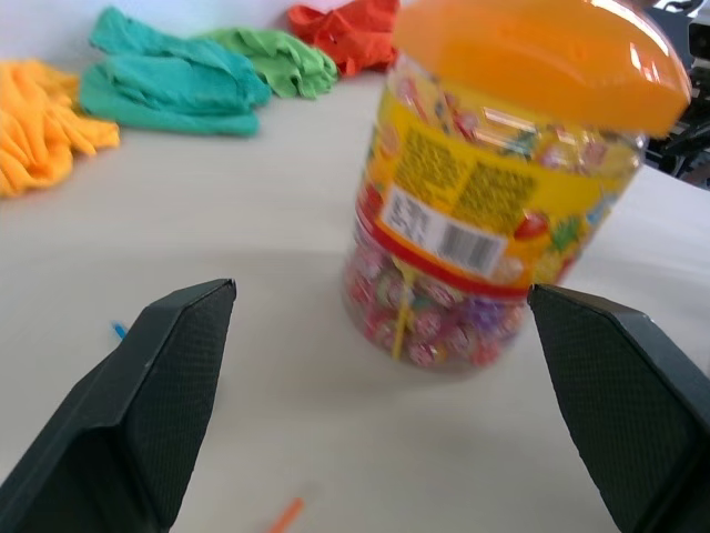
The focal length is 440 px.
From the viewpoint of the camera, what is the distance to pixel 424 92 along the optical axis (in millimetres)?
175

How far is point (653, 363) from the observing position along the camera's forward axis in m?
0.063

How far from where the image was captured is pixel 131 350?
0.066 metres

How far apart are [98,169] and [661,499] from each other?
0.423 m

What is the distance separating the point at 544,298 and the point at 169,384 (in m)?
0.080

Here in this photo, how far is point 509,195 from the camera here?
0.575 feet

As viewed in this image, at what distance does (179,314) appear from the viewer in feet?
0.240

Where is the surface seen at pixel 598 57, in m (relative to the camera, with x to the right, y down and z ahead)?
(0.085, -0.072, 0.147)

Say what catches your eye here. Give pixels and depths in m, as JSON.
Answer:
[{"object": "jar", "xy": [499, 188], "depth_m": 0.174}]

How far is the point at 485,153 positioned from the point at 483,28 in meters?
0.044

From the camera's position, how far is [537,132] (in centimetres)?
16.2

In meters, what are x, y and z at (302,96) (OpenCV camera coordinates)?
(-0.069, -0.251, 0.637)

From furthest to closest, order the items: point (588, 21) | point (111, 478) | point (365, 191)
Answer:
point (365, 191) > point (588, 21) > point (111, 478)

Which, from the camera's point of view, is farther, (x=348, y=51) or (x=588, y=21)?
(x=348, y=51)

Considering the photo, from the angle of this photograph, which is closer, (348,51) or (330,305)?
(330,305)

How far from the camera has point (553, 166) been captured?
0.167 m

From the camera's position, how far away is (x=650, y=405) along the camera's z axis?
0.063 meters

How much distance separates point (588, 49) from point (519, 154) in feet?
0.133
